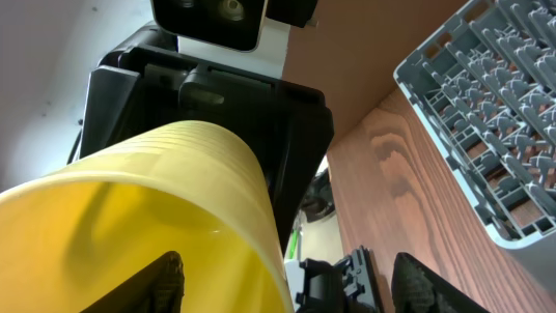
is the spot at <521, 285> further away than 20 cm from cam yes
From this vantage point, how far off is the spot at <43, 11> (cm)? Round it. ~222 cm
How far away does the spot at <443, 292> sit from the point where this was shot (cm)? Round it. ~7 cm
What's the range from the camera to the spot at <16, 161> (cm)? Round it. ~265 cm
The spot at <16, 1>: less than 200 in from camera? yes
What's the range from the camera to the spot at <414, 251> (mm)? ~538 mm
